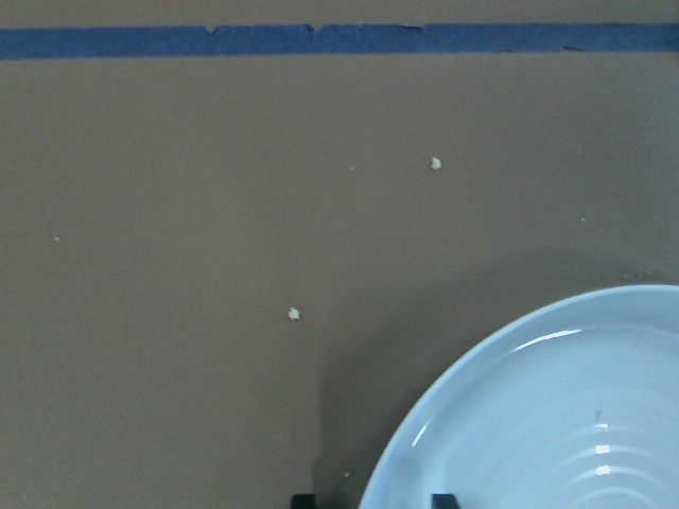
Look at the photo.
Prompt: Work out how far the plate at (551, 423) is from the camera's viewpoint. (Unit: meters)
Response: 0.156

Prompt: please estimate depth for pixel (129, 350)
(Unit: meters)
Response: 0.156

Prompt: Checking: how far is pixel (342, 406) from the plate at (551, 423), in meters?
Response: 0.067

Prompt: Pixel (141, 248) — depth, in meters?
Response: 0.156

